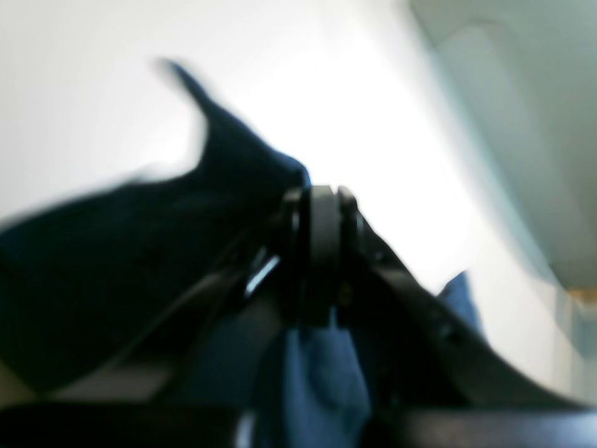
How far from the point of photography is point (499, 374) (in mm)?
53

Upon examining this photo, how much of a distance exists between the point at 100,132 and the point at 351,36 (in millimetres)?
355

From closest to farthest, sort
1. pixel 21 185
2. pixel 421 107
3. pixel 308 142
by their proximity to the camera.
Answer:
1. pixel 21 185
2. pixel 308 142
3. pixel 421 107

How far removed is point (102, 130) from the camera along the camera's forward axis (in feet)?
0.786

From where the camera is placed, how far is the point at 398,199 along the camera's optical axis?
41.8 centimetres

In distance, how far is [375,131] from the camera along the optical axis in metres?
0.427

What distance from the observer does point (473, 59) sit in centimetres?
56.7

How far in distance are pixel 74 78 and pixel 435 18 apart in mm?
562

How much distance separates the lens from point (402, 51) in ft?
1.738

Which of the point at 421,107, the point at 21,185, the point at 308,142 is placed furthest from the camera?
the point at 421,107

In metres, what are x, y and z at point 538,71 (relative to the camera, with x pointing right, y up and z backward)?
(0.385, 0.245, -0.523)

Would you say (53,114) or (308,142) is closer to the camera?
(53,114)

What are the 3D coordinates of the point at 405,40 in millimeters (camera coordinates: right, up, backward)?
(174, 297, -543)

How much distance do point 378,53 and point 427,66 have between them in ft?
0.447

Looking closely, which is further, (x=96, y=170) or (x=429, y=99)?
(x=429, y=99)

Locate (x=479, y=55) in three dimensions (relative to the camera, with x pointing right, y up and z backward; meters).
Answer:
(0.306, 0.284, -0.557)

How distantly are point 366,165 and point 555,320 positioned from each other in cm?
50.7

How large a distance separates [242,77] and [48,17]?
14.7 centimetres

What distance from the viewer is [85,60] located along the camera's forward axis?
247 mm

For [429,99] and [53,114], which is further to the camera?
[429,99]

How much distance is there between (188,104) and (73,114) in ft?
0.270

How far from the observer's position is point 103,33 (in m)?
0.260

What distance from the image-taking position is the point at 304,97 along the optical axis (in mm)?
367
